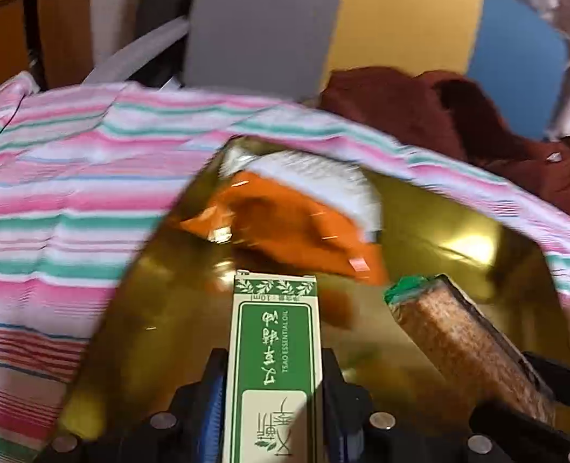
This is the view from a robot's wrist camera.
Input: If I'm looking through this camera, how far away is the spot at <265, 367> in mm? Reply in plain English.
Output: The spot at <265, 367> sits about 95 millimeters away.
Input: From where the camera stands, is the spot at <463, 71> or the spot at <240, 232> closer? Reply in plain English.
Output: The spot at <240, 232> is nearer the lens.
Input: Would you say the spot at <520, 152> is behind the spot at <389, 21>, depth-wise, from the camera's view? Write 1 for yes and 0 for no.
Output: 0
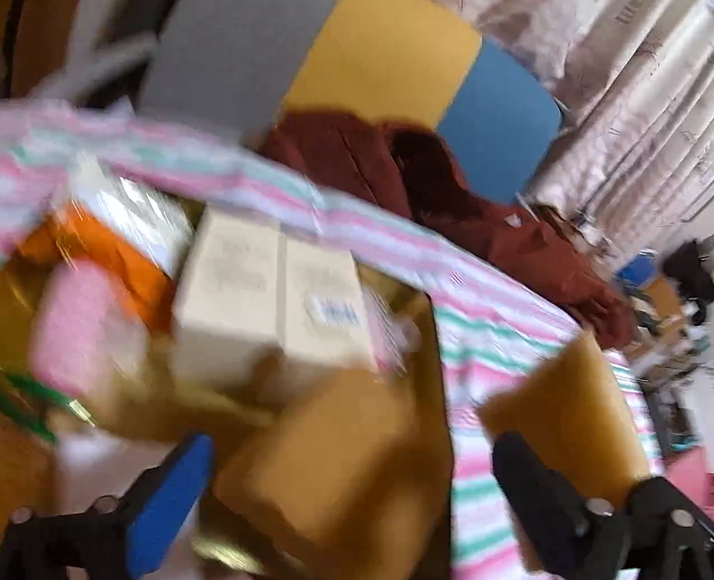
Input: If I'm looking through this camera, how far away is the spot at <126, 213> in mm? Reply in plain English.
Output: The spot at <126, 213> sits about 162 millimeters away.
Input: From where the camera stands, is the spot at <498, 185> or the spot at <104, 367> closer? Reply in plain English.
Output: The spot at <104, 367> is nearer the lens.
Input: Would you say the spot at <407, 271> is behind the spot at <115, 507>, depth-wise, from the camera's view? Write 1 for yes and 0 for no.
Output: 1
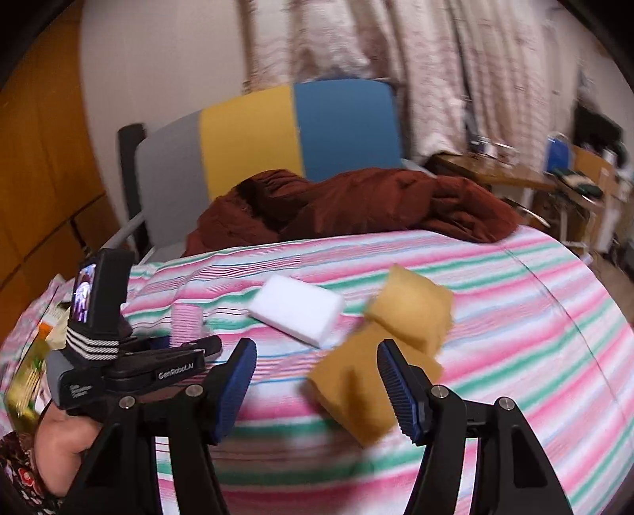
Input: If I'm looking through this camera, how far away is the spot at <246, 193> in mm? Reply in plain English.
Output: The spot at <246, 193> sits about 609 millimeters away.
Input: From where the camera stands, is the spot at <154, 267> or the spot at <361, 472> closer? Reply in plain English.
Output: The spot at <361, 472> is nearer the lens.
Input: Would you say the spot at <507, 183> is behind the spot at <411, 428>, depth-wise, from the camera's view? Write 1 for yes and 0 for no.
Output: 1
